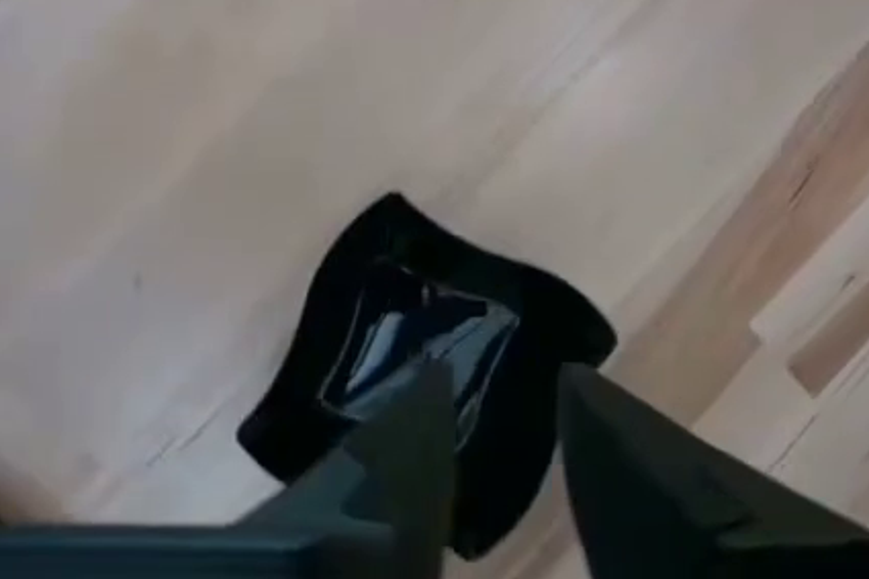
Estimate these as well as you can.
**Tool tip moves 4 centimetres along its heading. Still short of the glossy black leaf-shaped mini plate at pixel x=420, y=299 afterwards?**
Yep

**how much left or right till im lined up with the glossy black leaf-shaped mini plate**
Left 2.1 centimetres

